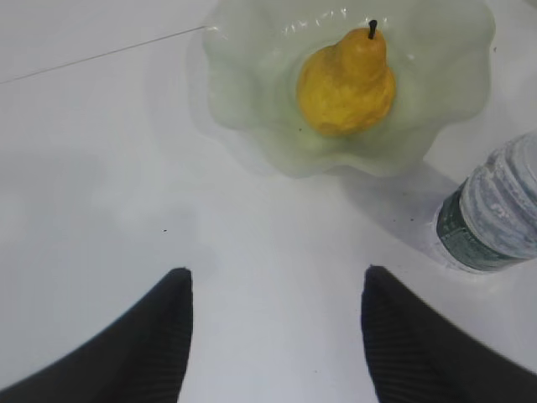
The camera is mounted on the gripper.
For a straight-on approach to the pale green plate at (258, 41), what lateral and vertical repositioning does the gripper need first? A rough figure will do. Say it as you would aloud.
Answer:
One centimetre to the left; six centimetres up.
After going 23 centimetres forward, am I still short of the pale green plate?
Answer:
Yes.
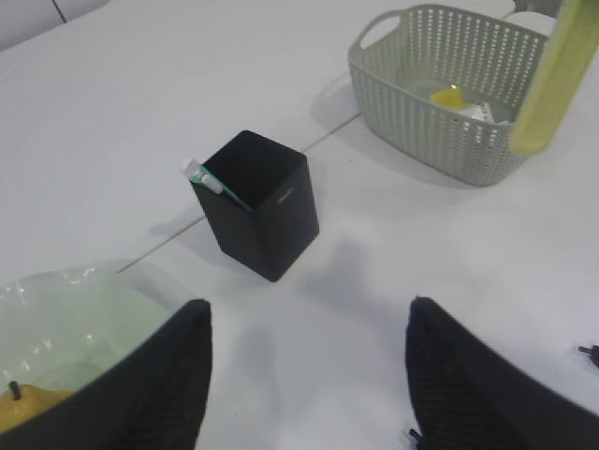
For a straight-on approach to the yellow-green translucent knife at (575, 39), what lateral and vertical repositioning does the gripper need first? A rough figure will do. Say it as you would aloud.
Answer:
Eight centimetres to the right; seven centimetres up.
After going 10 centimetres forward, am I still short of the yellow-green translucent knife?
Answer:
No.
